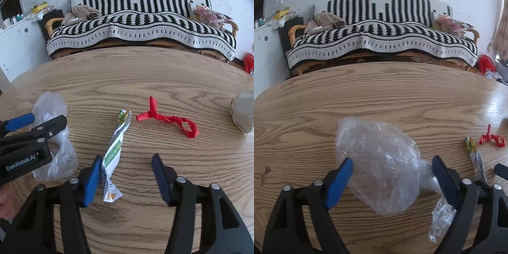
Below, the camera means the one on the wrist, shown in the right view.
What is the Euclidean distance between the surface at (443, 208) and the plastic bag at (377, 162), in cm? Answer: 8.8 centimetres
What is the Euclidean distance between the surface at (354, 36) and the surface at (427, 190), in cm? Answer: 88.0 centimetres
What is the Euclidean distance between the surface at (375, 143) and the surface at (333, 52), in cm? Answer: 85.4 centimetres
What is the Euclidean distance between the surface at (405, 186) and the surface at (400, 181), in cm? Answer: 0.6 centimetres
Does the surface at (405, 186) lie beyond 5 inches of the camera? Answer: no
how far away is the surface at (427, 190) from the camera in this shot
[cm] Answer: 11.3 centimetres
